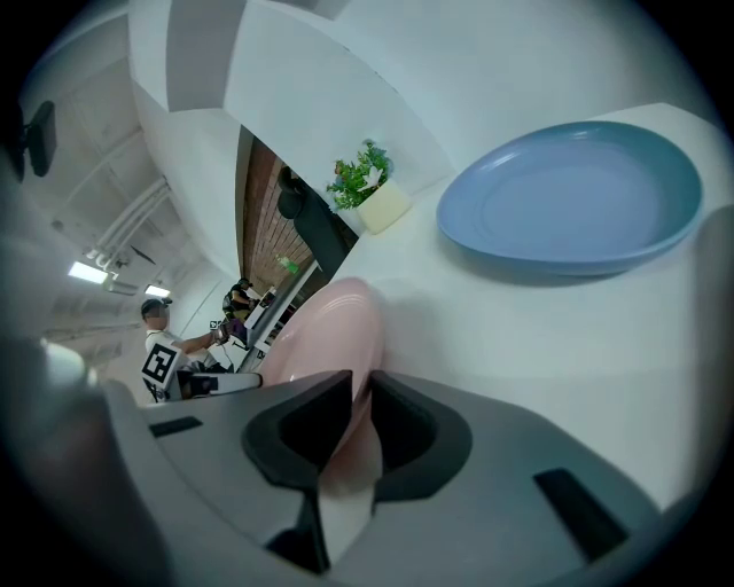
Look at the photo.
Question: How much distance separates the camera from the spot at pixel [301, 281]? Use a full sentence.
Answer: The spot at pixel [301, 281] sits 1.181 m from the camera.

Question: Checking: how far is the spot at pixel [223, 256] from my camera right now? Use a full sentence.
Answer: From the lens, the spot at pixel [223, 256] is about 2.419 m away.

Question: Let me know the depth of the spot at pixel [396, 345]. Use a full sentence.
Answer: Measured from the camera, the spot at pixel [396, 345] is 0.149 m away.

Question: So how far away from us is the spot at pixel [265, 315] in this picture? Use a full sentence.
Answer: The spot at pixel [265, 315] has a depth from the camera of 1.156 m.

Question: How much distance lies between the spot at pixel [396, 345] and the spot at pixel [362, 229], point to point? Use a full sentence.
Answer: Between the spot at pixel [396, 345] and the spot at pixel [362, 229], the distance is 0.527 m.

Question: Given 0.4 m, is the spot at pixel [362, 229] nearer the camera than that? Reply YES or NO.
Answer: NO.

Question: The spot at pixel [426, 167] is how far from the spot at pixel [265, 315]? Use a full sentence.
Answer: The direct distance between the spot at pixel [265, 315] and the spot at pixel [426, 167] works out to 1.284 m.

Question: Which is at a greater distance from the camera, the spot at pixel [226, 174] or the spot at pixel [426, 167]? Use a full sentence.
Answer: Between the spot at pixel [226, 174] and the spot at pixel [426, 167], the greater distance from the camera belongs to the spot at pixel [226, 174].

